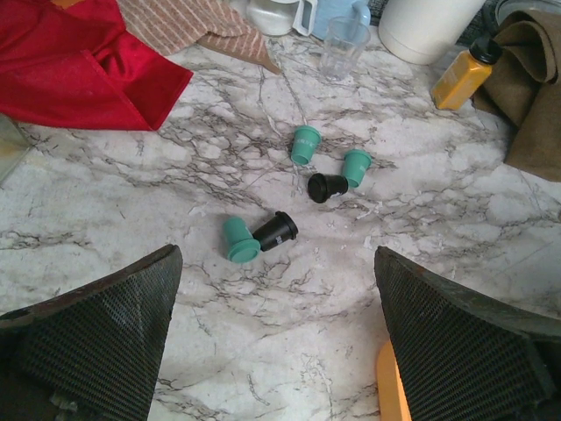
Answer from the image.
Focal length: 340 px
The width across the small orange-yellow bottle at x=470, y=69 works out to 5.2 cm.
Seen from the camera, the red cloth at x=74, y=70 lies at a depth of 37.2 cm.
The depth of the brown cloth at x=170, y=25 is 47.1 cm.
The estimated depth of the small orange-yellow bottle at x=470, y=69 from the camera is 48.6 cm.
